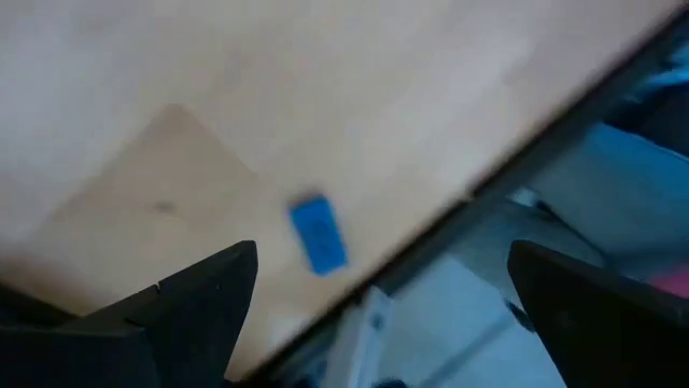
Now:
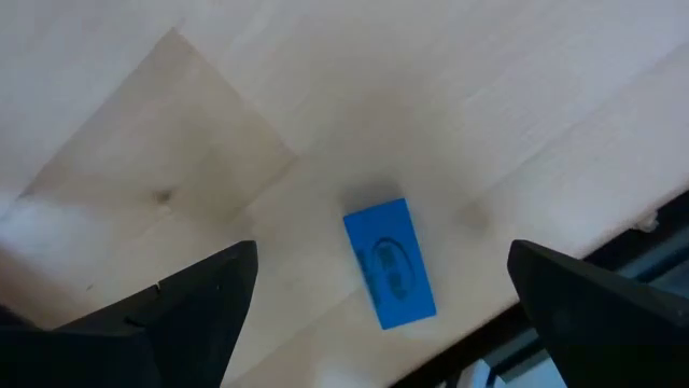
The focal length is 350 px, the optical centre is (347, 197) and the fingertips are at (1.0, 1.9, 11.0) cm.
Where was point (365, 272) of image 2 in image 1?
[305, 243]
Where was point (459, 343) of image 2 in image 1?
[365, 281]
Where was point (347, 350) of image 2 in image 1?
[293, 296]
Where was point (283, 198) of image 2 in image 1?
[249, 202]
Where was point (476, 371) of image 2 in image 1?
[371, 293]
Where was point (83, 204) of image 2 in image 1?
[102, 218]
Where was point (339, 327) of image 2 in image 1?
[288, 281]
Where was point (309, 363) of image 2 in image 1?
[267, 310]
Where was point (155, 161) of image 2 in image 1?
[159, 184]
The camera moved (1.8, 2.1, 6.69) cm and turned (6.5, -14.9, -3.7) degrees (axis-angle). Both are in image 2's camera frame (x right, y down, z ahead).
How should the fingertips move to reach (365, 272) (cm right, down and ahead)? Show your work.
Match in image 1: (305, 243)
Lens distortion: small
With the camera's turn undone = (305, 243) rotated by (-6.5, 14.9, 3.7) degrees = (392, 285)
Shift in x = 392 - 365 = 27 px
Pixels from centre = 392 - 347 = 45 px
Depth = (focal length * move right - pixels from centre * move ahead) / shift = (350 * 1.8 - 45 * 6.69) / 27 = (630 - 301.05) / 27 = 328.95 / 27 = 12.2 cm
Right of the camera = (x - centre x) * depth / focal length = (365 - 347) * 12.2 / 350 = 0.6 cm
Down from the camera = (y - centre y) * depth / focal length = (272 - 197) * 12.2 / 350 = 2.6 cm
From the fingertips = (right, down, depth) - fingertips = (0.6, 2.6, 12.2) - (1.0, 1.9, 11.0) = (-0.4, 0.7, 1.2) cm
Between the fingers? maybe
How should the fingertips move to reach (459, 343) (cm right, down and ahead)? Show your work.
Match in image 1: (365, 281)
Lens distortion: small, but there's too little parallax to triangulate reliably
Estimated depth: about 14.3 cm
Right of the camera = (x - centre x) * depth / focal length = (459 - 347) * 14.3 / 350 = 4.6 cm
Down from the camera = (y - centre y) * depth / focal length = (343 - 197) * 14.3 / 350 = 6.0 cm
From the fingertips = (right, down, depth) - fingertips = (4.6, 6.0, 14.3) - (1.0, 1.9, 11.0) = (3.6, 4.1, 3.3) cm
Between the fingers? no
